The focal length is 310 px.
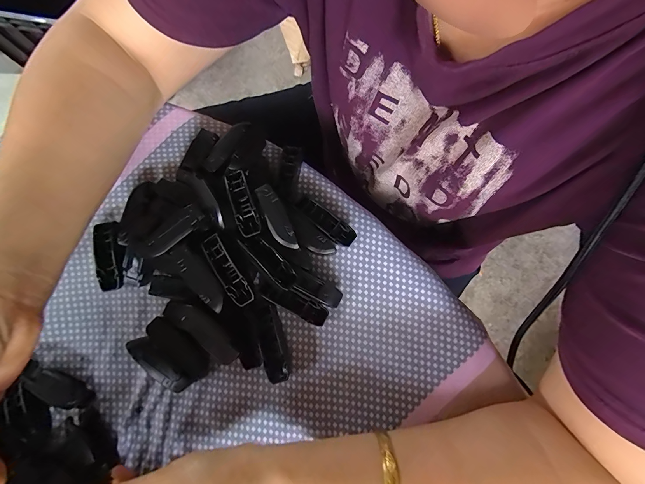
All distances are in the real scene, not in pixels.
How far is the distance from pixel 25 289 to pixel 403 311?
0.787 ft

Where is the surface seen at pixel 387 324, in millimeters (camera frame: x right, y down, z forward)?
(51, 64, 241)

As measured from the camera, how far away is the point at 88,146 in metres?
0.213

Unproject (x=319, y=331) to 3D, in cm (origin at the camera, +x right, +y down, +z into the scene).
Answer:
(-0.2, 7.0, 24.4)

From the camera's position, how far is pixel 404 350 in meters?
0.236

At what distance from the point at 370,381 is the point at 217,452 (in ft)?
0.374

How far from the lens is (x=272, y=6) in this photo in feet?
0.737

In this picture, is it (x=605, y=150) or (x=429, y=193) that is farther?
(x=429, y=193)

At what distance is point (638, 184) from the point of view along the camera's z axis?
141mm

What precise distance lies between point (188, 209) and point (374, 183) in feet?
0.602

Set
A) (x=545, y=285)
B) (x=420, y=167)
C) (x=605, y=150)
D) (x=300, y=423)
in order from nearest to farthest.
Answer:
1. (x=605, y=150)
2. (x=300, y=423)
3. (x=420, y=167)
4. (x=545, y=285)

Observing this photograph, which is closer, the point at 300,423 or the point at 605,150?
the point at 605,150

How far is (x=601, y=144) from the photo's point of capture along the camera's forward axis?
15.3cm

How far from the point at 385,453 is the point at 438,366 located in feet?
0.261

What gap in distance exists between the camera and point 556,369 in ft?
0.714

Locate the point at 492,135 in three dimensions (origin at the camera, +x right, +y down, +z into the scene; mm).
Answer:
(106, -66, 192)

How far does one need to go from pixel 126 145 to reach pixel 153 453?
23.5 centimetres

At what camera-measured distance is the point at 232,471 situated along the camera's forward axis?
16.3 centimetres

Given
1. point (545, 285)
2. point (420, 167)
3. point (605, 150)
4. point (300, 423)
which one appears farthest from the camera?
point (545, 285)

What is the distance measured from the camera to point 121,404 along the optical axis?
0.237 metres

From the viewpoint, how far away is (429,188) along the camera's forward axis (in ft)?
0.851

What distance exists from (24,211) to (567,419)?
1.128 feet
